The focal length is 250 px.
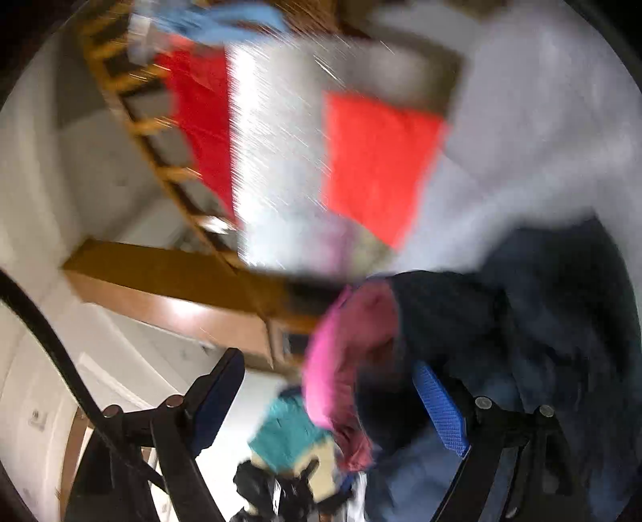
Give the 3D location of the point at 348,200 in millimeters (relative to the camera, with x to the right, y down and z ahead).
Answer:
(72, -255, 738)

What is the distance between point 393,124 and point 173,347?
3.612m

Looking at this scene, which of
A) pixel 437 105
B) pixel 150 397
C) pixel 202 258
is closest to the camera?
pixel 437 105

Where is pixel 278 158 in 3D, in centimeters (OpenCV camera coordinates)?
(-15.5, -41.1, 73.7)

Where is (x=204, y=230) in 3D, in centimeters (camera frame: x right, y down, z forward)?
(-58.8, -24.8, 107.3)

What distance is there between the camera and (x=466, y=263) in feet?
0.986

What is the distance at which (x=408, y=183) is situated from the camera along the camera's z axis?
0.542m

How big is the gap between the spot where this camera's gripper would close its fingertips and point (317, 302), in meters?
1.003

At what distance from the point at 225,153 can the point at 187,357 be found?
3.508 m

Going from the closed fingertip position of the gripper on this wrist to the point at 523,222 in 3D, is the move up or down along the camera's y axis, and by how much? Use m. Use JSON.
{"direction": "up", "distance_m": 0.096}

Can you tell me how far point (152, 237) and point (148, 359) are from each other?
1508 millimetres

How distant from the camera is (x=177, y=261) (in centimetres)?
123.3

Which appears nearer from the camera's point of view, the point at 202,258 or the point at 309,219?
the point at 309,219

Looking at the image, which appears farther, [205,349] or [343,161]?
[205,349]

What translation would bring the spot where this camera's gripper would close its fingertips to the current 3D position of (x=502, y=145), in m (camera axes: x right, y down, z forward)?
(0.215, -0.203, 0.078)

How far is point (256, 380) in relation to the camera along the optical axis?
4.011 m

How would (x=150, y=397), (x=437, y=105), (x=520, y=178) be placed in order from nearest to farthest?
(x=520, y=178) → (x=437, y=105) → (x=150, y=397)

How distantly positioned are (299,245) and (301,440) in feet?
2.725

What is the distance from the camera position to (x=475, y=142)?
0.905ft

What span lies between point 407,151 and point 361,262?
58.4 cm

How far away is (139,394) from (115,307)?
5.483 ft

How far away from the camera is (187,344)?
3288mm

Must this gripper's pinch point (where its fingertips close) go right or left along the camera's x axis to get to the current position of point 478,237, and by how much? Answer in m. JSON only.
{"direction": "right", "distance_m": 0.194}

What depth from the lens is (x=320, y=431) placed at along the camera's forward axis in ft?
2.766

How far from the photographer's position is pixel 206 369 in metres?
3.799

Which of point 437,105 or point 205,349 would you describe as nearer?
point 437,105

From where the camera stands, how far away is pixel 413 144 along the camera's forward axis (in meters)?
0.483
